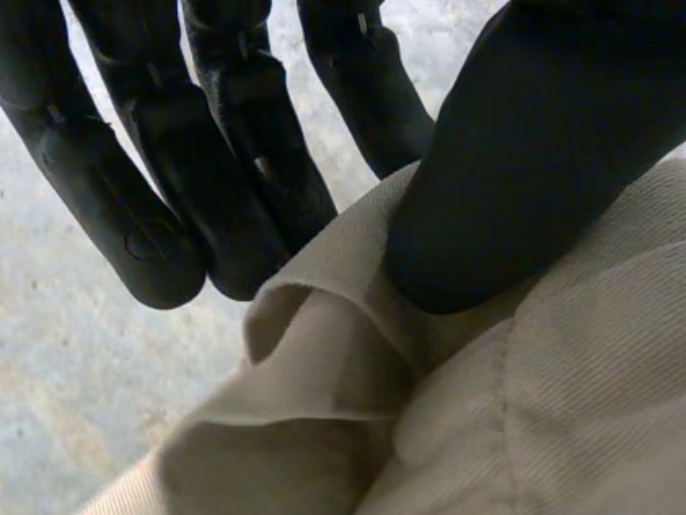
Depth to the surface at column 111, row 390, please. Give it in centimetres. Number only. 56.2
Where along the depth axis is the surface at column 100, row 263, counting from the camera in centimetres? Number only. 59.6
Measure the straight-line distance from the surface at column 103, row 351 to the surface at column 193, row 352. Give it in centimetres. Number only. 8.2
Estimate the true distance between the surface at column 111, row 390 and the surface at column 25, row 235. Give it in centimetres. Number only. 17.2
